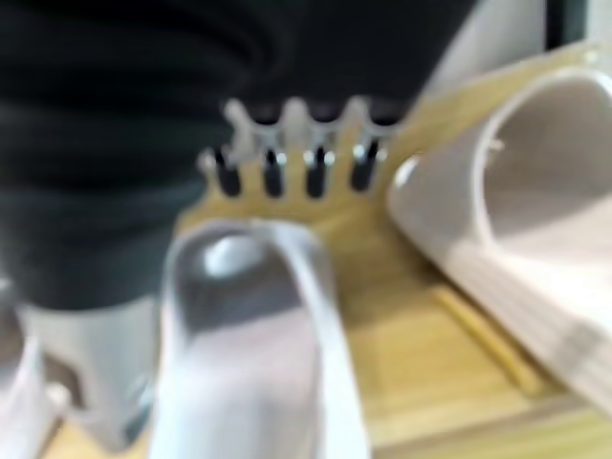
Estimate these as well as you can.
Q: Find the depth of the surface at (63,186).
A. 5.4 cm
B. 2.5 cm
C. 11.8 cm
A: A
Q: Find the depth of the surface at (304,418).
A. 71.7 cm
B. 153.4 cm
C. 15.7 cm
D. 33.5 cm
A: C
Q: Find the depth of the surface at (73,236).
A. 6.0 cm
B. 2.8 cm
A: A
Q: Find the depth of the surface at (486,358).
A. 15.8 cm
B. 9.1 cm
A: A
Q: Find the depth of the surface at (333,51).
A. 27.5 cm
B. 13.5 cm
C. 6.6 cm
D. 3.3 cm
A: C
